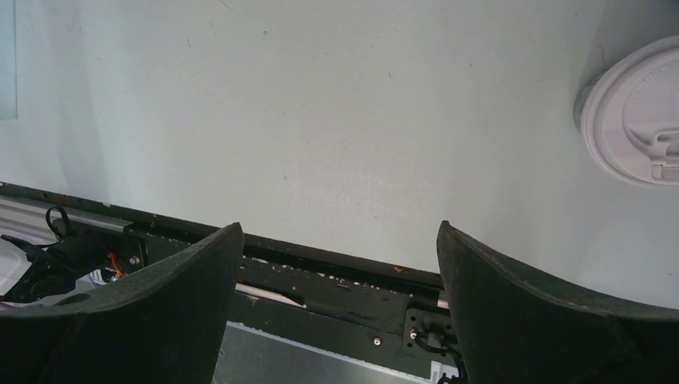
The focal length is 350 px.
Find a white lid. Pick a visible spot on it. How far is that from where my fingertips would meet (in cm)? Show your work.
Where the fingertips would meet: pixel (338, 231), depth ≈ 14.9 cm
White lid: pixel (640, 120), depth ≈ 20.3 cm
Ahead = object depth - fingertip depth = 20.3 - 14.9 = 5.4 cm
Right of the fingertips ≈ 17.9 cm
Down from the fingertips ≈ -6.0 cm
Distance = √(ahead² + right² + down²) = √(5.4² + 17.9² + (-6.0)²) = 19.6 cm
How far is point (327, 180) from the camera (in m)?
0.401
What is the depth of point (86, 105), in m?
0.492
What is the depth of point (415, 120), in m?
0.347
